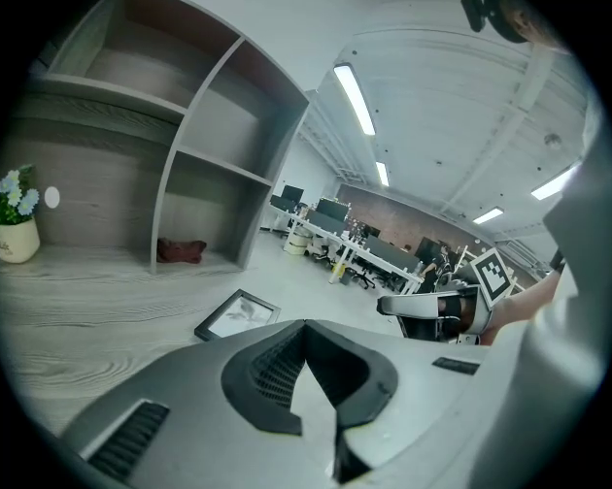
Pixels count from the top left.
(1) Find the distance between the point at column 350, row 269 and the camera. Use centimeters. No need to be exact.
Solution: It's 279 cm away.
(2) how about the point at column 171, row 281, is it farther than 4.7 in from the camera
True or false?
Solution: true
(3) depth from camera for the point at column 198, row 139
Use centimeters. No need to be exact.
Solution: Somewhere near 28 cm.
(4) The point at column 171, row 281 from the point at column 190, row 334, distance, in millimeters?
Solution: 145 mm or so.
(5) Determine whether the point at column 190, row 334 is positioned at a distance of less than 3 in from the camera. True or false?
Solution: false
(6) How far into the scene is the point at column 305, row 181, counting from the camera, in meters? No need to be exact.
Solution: I'd say 4.16 m.
